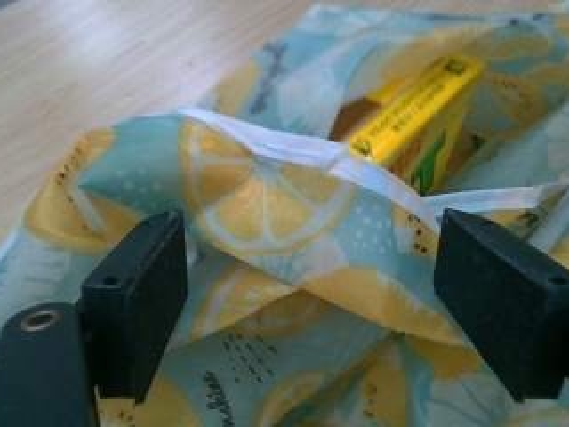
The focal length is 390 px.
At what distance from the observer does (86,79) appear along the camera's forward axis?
1.025 ft

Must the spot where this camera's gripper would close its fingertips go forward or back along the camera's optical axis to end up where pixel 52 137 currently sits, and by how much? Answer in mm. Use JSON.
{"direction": "forward", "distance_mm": 160}

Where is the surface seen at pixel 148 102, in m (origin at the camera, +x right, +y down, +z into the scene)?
(-0.103, -0.084, 0.288)

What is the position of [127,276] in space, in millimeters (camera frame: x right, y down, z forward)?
(-27, 11, 66)

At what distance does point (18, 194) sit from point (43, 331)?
0.765 ft

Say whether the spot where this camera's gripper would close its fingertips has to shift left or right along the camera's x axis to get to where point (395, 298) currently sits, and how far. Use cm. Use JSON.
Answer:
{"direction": "right", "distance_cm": 2.3}

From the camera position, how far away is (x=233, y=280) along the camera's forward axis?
99 millimetres

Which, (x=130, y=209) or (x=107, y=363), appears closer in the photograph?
(x=107, y=363)

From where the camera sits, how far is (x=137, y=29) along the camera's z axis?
351mm

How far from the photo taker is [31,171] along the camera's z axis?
0.256 m

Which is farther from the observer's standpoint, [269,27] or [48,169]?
[269,27]

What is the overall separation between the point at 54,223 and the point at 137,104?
22.1cm

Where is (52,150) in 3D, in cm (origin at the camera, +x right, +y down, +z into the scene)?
(-16.5, -4.5, 26.6)

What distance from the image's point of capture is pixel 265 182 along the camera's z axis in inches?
4.49

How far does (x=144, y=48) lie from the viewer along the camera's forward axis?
33.1 cm

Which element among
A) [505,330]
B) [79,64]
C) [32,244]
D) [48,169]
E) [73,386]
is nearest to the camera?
[73,386]

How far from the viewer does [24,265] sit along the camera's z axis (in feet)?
0.297

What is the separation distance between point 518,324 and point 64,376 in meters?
0.072

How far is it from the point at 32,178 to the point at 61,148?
0.029 metres

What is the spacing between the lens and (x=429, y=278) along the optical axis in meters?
0.102

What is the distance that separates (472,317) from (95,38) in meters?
0.387

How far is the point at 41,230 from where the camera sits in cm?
9.1

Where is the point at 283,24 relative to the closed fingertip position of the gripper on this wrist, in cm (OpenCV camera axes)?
(-0.7, -17.3, 22.2)

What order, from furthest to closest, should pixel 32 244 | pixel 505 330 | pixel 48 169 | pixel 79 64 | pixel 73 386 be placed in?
pixel 79 64
pixel 48 169
pixel 32 244
pixel 505 330
pixel 73 386

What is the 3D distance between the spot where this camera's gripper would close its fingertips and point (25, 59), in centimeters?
35.6

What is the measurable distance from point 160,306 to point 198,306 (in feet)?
0.077

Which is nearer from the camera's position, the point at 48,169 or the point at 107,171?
the point at 107,171
